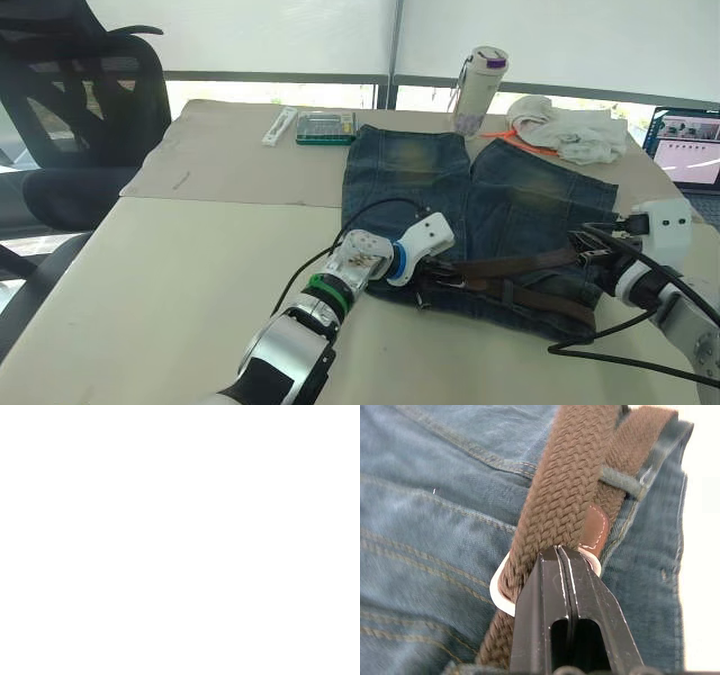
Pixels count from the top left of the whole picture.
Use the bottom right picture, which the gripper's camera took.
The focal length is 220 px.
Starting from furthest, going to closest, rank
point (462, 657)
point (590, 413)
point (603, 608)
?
point (590, 413) > point (462, 657) > point (603, 608)

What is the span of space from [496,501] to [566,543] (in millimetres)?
62

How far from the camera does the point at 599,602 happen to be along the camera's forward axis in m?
0.06

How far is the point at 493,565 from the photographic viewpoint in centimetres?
10.7

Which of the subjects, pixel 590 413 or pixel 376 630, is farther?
pixel 590 413

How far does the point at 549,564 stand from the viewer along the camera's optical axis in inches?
2.90

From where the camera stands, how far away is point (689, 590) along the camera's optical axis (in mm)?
112

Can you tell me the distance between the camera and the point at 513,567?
0.09 metres

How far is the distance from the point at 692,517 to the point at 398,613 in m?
0.17

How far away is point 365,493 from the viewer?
129mm

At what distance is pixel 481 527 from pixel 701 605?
0.388ft

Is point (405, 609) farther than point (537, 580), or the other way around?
point (405, 609)

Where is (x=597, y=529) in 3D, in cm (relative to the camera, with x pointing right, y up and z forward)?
(3.0, 0.6, 11.4)

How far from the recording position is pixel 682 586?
0.369ft

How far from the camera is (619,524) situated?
12.6 centimetres

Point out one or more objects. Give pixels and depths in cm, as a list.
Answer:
- buckle [495, 592]: 9.1 cm

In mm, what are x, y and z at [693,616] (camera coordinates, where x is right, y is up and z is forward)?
(73, -36, 103)

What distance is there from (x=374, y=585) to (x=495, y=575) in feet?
0.18
